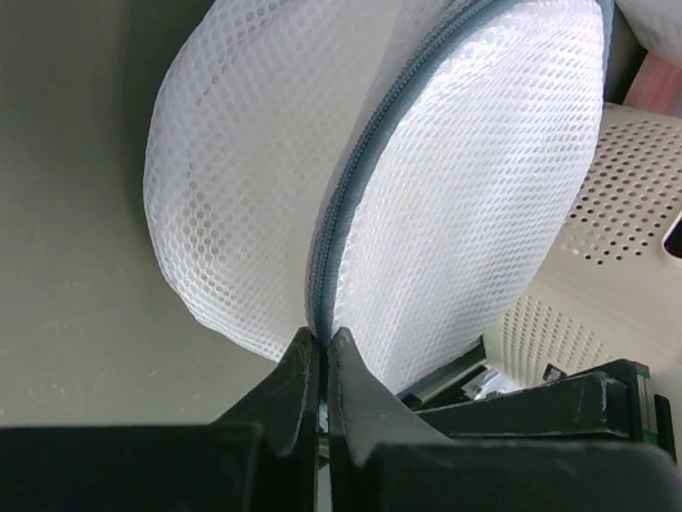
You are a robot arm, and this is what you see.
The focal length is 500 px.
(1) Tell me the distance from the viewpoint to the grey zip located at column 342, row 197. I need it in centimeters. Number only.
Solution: 12.5
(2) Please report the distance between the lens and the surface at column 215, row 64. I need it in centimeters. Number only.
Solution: 14.7
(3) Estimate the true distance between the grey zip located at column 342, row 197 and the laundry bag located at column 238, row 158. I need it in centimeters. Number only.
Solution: 4.3
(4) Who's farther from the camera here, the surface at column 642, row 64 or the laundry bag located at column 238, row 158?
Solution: surface at column 642, row 64
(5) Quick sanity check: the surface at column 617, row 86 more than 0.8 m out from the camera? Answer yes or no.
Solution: No.
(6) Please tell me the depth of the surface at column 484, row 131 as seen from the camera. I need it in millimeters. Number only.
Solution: 165
